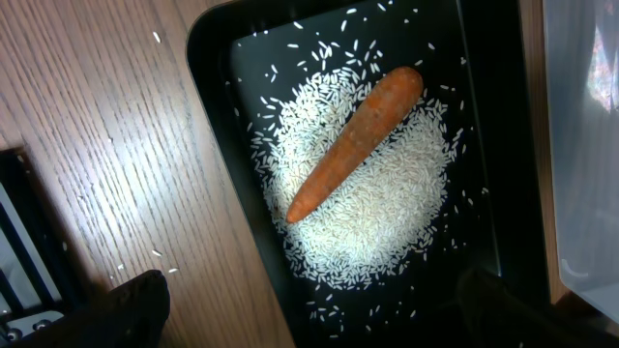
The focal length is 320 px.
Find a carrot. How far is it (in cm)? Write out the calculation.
Location: (388, 104)
Edge pixels: (286, 219), (416, 72)
Apparent size = sqrt((416 - 286)^2 + (219 - 72)^2) = 196 px
Real size ≈ 12.9 cm
Depth = focal length * real size / apparent size = 320 * 12.9 / 196 = 21.1 cm
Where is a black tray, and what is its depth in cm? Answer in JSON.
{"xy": [471, 28], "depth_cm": 20.8}
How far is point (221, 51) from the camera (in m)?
0.201
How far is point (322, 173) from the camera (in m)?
0.209
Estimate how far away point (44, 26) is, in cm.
19.0
